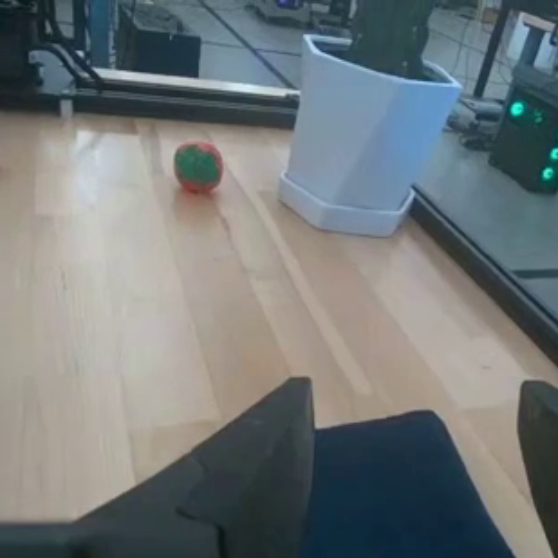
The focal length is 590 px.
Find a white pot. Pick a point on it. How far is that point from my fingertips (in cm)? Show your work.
Where the fingertips would meet: pixel (412, 423), depth ~ 10.9 cm
White pot: pixel (371, 114), depth ~ 46.6 cm
Forward = object depth - fingertip depth = 46.6 - 10.9 = 35.7 cm
Right of the fingertips ~ 0.2 cm
Down from the fingertips ~ -18.3 cm
Distance = sqrt(forward**2 + right**2 + down**2) = sqrt(35.7**2 + 0.2**2 + (-18.3)**2) = 40.1 cm
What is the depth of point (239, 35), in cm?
374.8
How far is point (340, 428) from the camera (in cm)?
29.9
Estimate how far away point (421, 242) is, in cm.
55.2
